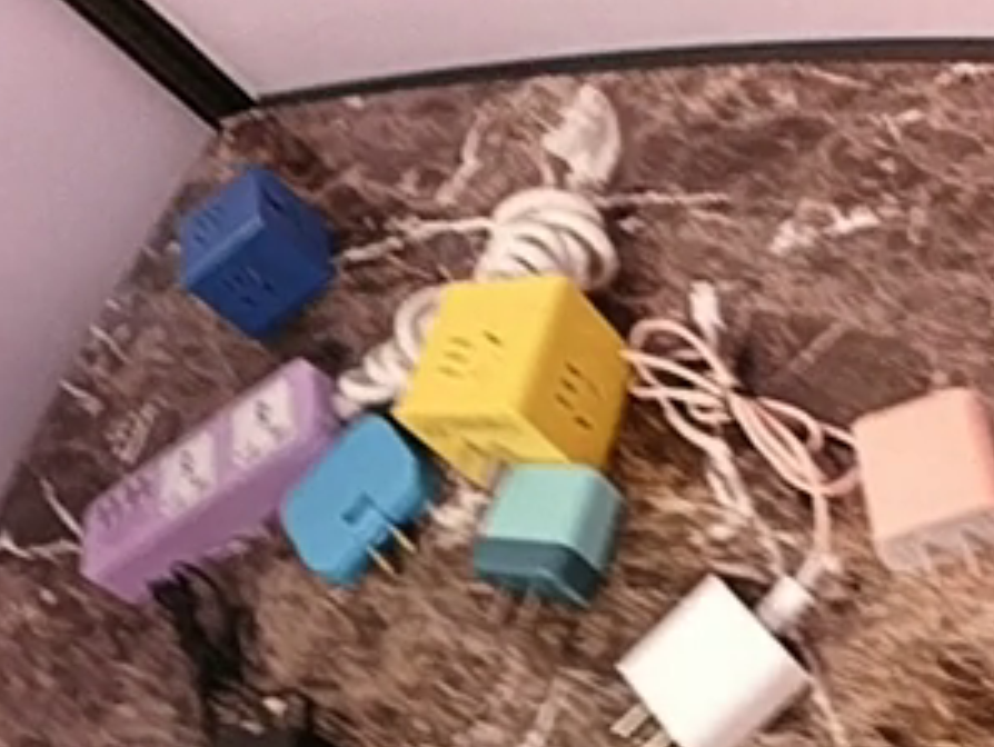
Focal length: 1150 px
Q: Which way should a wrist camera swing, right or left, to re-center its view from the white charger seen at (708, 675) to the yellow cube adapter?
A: left
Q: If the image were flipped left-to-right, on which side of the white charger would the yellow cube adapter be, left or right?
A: right
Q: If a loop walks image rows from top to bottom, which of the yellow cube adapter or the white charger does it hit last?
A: the white charger
